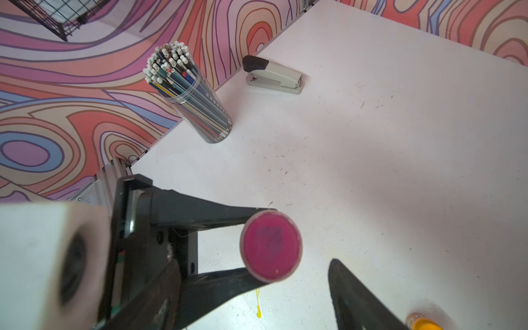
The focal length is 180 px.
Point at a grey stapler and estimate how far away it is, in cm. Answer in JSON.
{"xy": [270, 76], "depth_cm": 42.8}
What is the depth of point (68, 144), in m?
0.448
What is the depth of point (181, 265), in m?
0.127
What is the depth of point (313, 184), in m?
0.339
